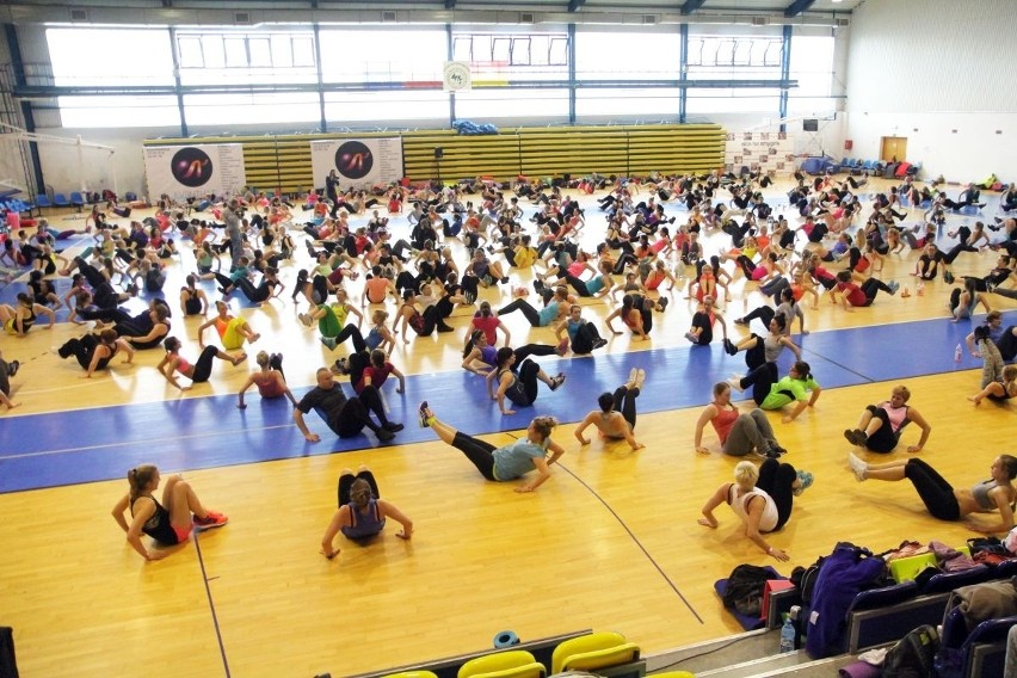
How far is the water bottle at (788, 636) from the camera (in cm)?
612.5
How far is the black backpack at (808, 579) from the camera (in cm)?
620.7
